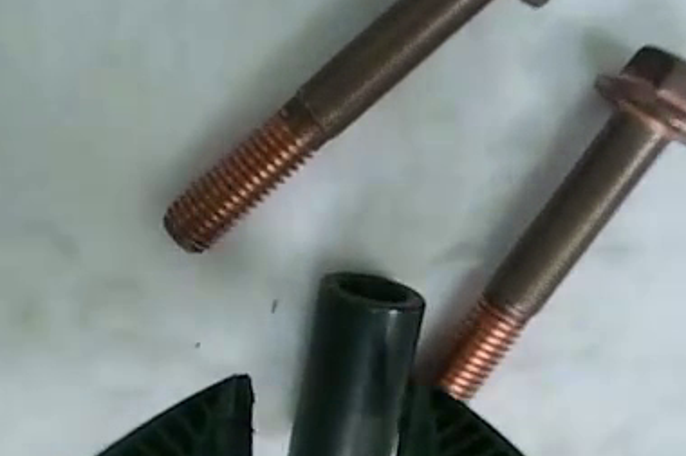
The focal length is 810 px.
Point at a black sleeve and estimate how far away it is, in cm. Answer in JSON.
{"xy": [354, 377], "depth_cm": 13.1}
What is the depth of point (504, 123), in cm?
14.1
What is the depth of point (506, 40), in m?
0.137
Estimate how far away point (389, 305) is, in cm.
13.0
